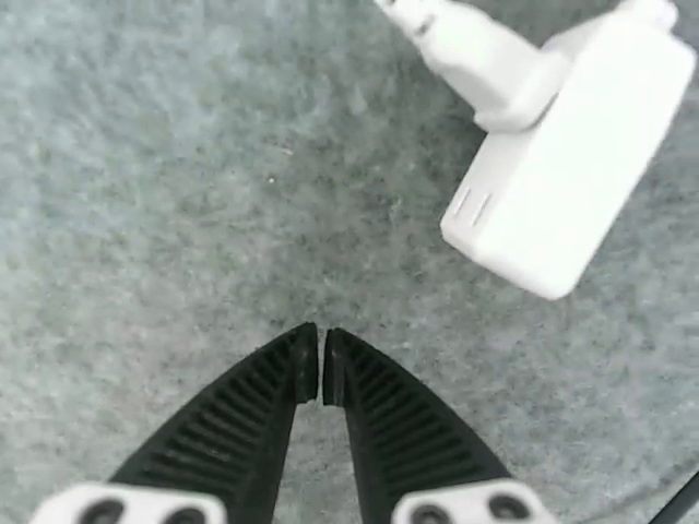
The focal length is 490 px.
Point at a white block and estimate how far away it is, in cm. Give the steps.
Pixel: (568, 185)
Edge pixels: (493, 271), (647, 21)
Apparent size = √((647 − 493)² + (271 − 21)²) = 294 px
Actual size ≈ 4.7 cm
Distance from the camera = focal length × actual size / apparent size = 490 × 4.7 / 294 = 7.8 cm
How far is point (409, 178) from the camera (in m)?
0.113
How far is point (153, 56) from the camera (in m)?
0.107
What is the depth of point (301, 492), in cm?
14.2
